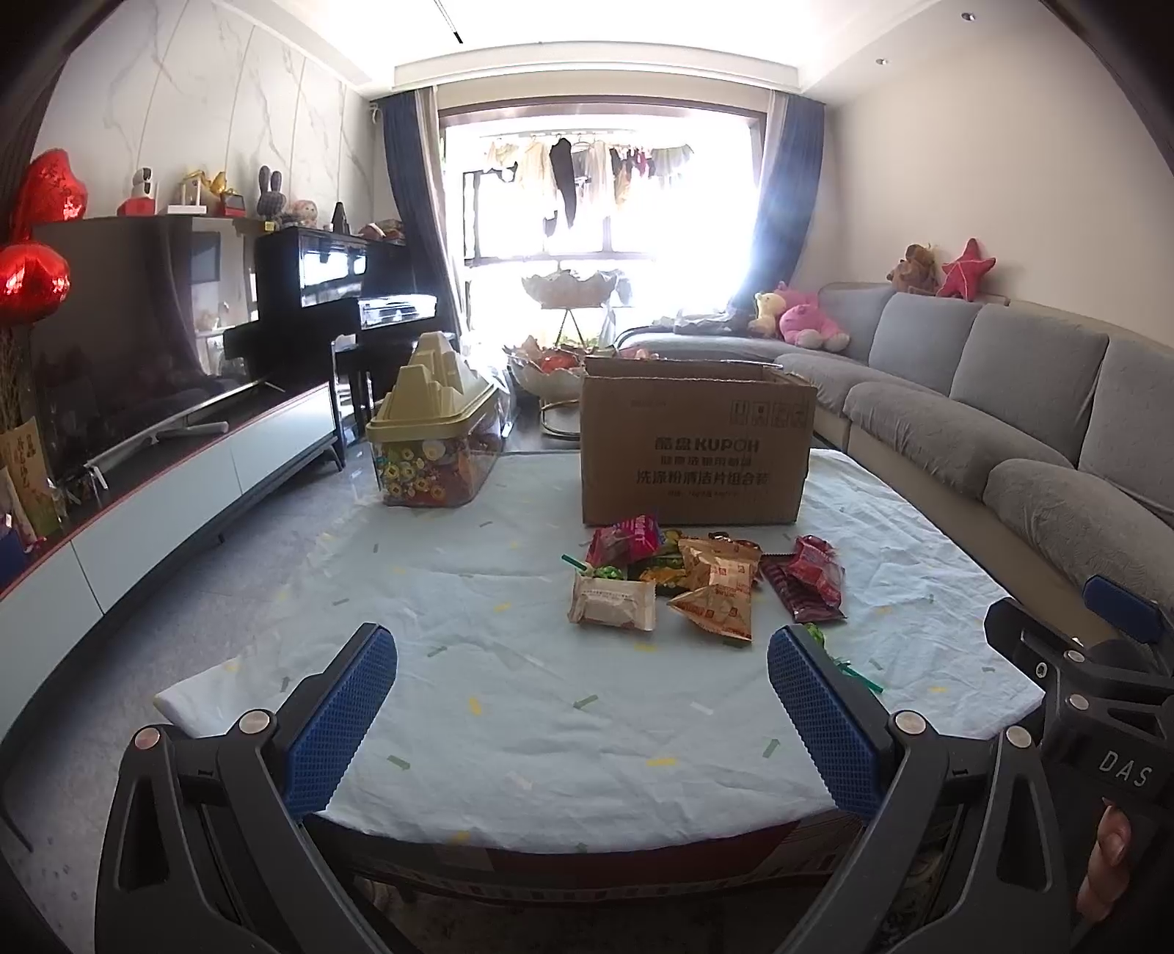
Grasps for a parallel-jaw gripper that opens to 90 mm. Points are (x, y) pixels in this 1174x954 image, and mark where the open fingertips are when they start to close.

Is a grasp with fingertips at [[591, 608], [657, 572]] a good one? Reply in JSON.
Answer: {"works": false, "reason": "finger_hits_object"}

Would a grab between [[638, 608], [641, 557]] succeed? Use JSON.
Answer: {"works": false, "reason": "finger_hits_object"}

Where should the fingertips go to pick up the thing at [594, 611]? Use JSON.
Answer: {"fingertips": [[553, 614], [666, 595]]}

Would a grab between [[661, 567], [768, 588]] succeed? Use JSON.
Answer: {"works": true}

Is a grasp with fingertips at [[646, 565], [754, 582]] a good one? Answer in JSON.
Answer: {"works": false, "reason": "blocked"}

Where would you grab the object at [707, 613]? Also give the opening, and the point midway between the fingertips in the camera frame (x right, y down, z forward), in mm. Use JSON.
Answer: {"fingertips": [[668, 590], [763, 602]], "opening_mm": 75, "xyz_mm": [102, 74, 326]}

